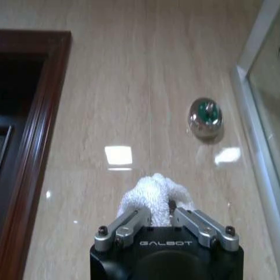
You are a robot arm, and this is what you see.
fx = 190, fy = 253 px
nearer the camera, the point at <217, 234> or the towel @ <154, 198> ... point at <217, 234>
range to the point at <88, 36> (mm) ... 648
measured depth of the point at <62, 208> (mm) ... 414
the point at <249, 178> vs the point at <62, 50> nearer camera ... point at <249, 178>
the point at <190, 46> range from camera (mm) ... 632
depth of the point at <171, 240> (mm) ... 132
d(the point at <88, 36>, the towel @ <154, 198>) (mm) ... 591
